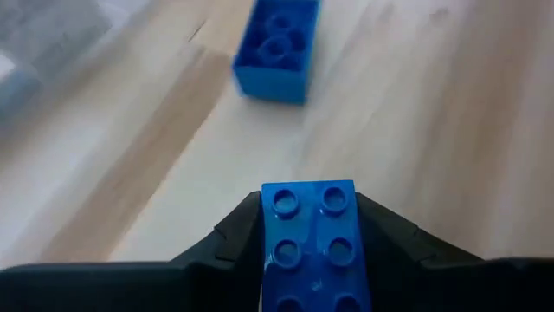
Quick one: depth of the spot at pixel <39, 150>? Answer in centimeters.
14.2 cm
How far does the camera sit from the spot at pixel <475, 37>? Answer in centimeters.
14.7 cm
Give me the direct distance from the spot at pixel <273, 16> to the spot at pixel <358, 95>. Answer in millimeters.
56 mm
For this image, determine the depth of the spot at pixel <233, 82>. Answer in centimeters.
14.9 cm
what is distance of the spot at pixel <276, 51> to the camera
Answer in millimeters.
129 mm
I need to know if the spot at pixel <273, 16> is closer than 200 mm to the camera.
yes
